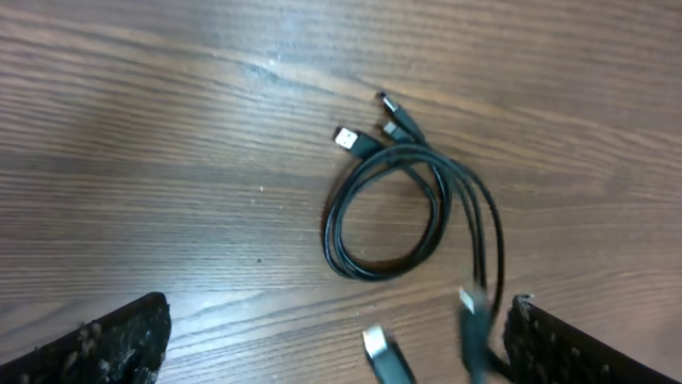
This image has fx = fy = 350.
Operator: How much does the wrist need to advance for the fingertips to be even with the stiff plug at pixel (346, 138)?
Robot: about 16.5 cm
